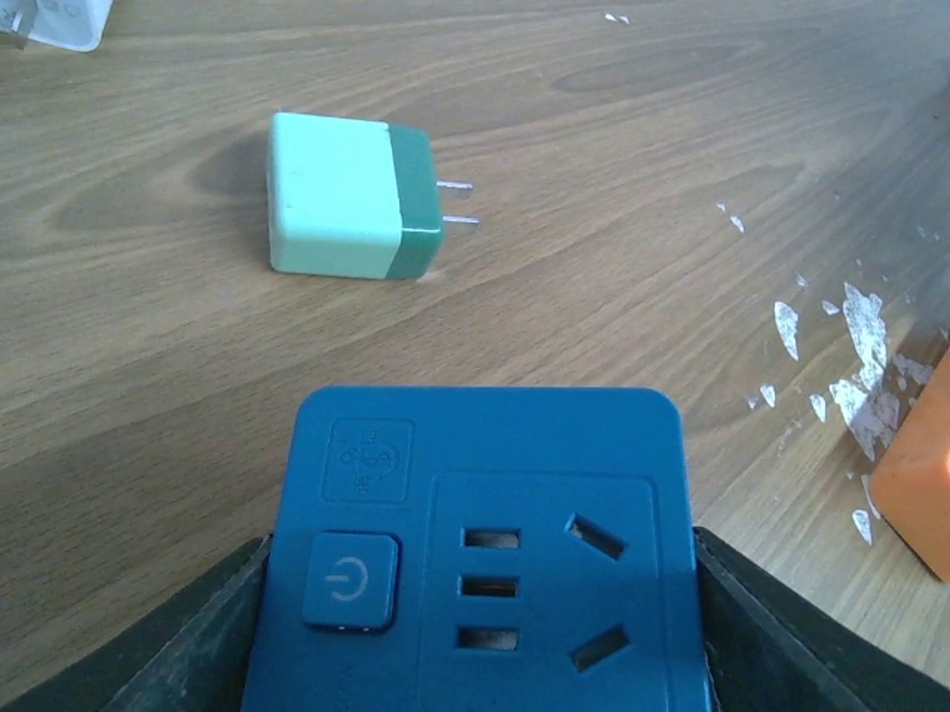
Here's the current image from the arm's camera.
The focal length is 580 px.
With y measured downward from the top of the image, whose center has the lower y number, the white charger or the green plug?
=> the white charger
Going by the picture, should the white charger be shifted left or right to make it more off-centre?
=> left
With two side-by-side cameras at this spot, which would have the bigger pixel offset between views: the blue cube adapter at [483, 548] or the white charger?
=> the blue cube adapter
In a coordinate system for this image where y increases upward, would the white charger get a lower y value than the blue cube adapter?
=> no
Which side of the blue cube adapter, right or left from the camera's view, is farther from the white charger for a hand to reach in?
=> right
